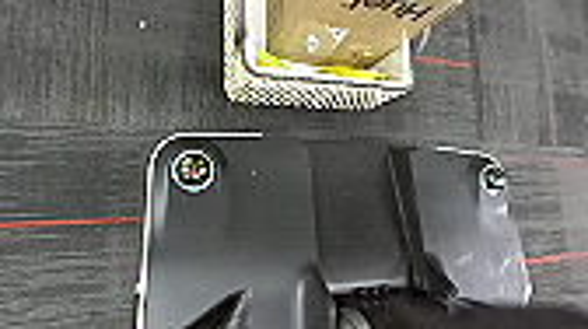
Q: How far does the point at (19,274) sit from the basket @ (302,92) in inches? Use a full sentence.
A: A string stretched from the basket @ (302,92) to the point at (19,274) would measure 25.0 in.
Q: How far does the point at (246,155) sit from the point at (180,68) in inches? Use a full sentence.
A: A string stretched from the point at (180,68) to the point at (246,155) would measure 14.3 in.
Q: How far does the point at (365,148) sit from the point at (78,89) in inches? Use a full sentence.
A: A string stretched from the point at (78,89) to the point at (365,148) would measure 22.6 in.
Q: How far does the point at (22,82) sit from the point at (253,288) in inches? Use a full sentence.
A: A string stretched from the point at (253,288) to the point at (22,82) would measure 23.0 in.
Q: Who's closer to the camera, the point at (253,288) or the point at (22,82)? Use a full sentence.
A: Comparing the point at (253,288) with the point at (22,82), the nearer to the camera is the point at (253,288).
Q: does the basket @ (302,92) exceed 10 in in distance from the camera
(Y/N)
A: Y.
